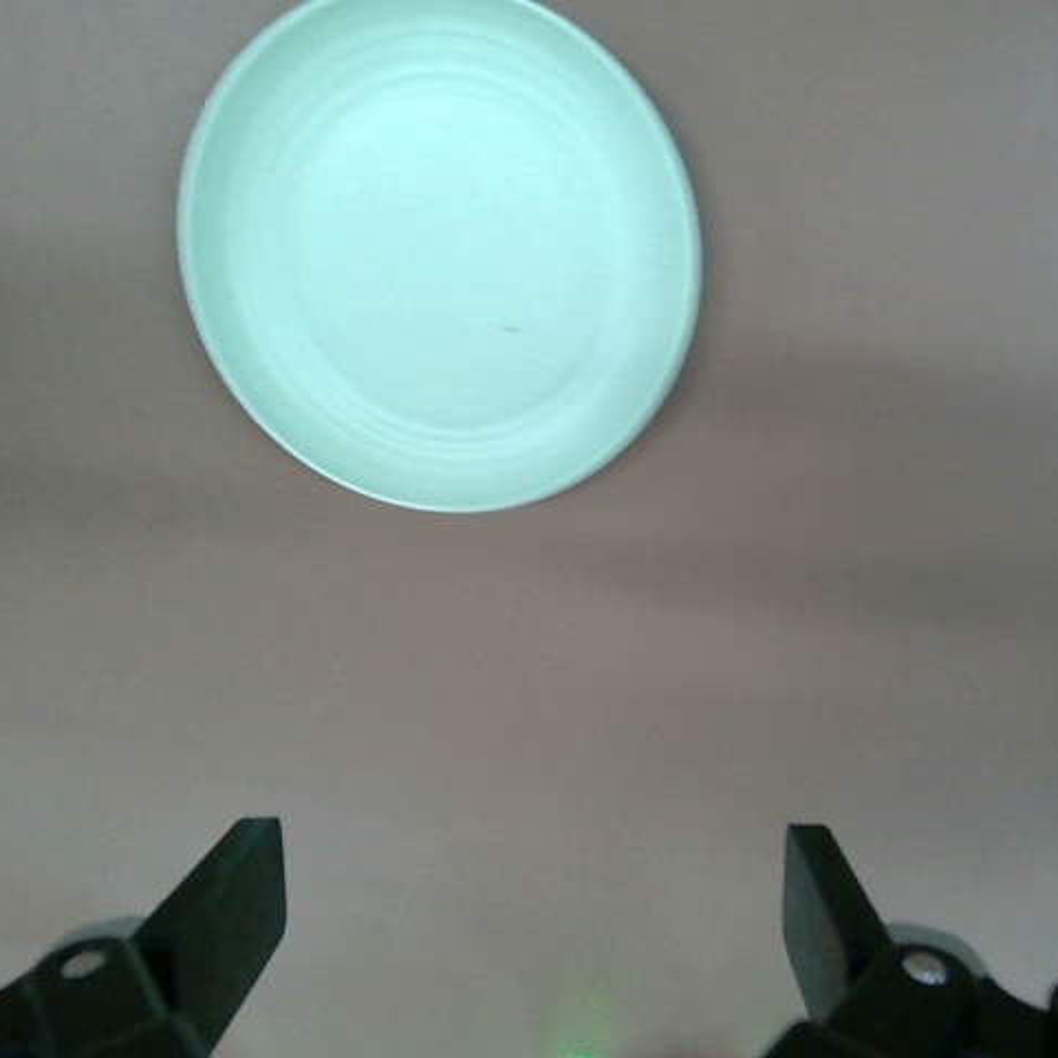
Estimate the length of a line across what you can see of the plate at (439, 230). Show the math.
Physical span ≈ 23.0 cm
Edge pixels: (179, 255), (699, 255)
Span in pixels = 699 - 179 = 520 px
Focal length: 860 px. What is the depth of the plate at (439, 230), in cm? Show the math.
Depth = focal length * physical span / span in pixels = 860 * 23.0 / 520 = 38.0 cm
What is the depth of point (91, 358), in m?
0.42
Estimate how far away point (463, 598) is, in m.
0.47
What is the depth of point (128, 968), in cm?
10.6
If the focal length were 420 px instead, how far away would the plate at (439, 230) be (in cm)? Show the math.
Depth = focal length * physical span / span in pixels = 420 * 23.0 / 520 = 18.6 cm
